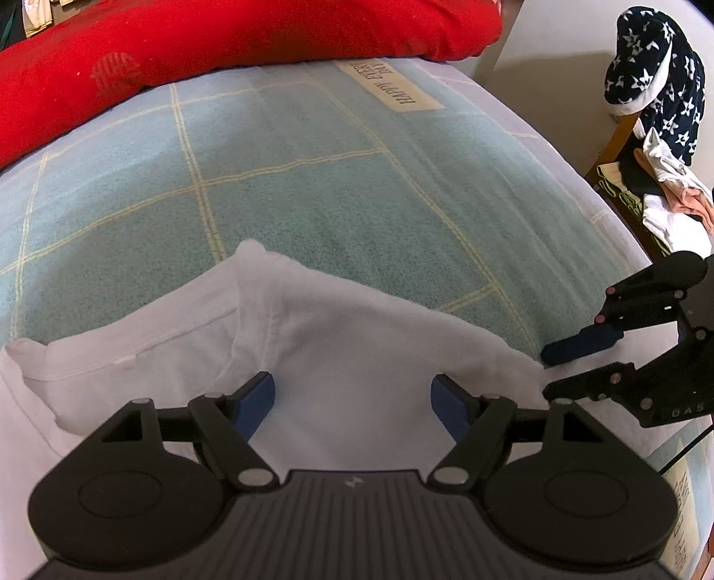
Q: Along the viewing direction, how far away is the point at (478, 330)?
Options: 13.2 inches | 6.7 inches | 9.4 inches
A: 6.7 inches
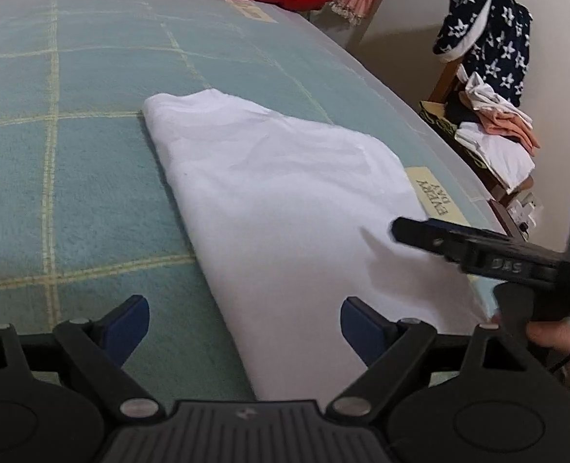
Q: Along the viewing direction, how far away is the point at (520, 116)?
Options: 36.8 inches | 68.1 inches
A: 36.8 inches
